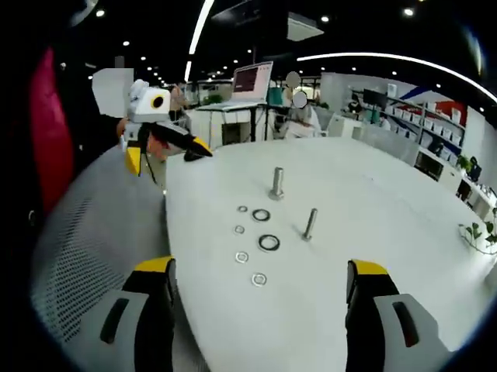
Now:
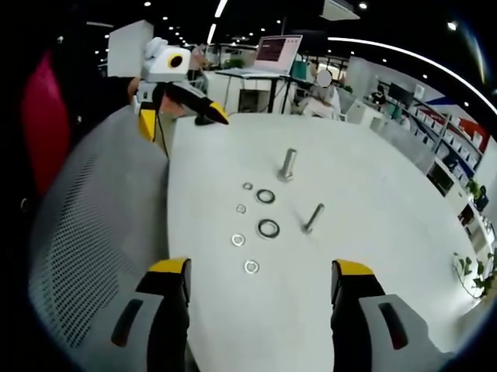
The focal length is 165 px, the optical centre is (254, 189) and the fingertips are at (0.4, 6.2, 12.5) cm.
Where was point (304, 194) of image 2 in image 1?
[298, 207]
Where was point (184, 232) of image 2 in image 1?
[188, 257]
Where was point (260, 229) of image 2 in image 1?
[260, 244]
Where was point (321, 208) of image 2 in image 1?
[315, 212]
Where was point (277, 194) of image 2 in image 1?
[272, 212]
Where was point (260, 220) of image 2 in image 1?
[259, 236]
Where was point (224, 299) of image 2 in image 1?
[237, 312]
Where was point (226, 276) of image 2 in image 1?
[235, 291]
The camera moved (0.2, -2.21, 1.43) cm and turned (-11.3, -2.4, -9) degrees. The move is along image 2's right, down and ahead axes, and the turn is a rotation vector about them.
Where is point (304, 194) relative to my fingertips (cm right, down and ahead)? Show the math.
Same point in image 1: (298, 207)
Lens distortion: small
Corrected for the turn = (298, 207) rotated by (11.3, 2.4, 9) degrees = (304, 182)
Parallax in y = 182 - 194 = -12 px
Pixels from centre = 182 - 189 = -7 px
Depth = (focal length * move down - pixels from centre * move ahead) / parallax = (165 * (-2.21) - (-7) * 1.43) / (-12) = (-364.65 - (-10.01)) / (-12) = -354.64 / (-12) = 29.6 cm
Right of the camera ~ 9.3 cm
Down from the camera ~ 1.0 cm
Offset = (right, down, depth) - fingertips = (9.3, 1.0, 29.6) - (0.4, 6.2, 12.5) = (8.9, -5.2, 17.1) cm
Between the fingers? no
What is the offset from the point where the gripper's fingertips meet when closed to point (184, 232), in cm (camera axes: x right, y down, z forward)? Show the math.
Same point in image 1: (188, 257)
Lens distortion: too large to triangulate
Depth by eye ~ 21.5 cm
Right of the camera ~ -10.0 cm
Down from the camera ~ 6.2 cm
Offset = (right, down, depth) - fingertips = (-10.0, 6.2, 21.5) - (0.4, 6.2, 12.5) = (-10.4, 0.0, 9.0) cm
Between the fingers? no
